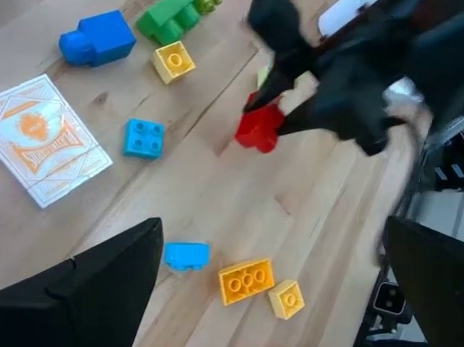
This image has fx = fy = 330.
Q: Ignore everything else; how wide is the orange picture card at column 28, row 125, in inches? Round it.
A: 4 inches
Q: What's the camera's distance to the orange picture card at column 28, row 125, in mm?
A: 253 millimetres
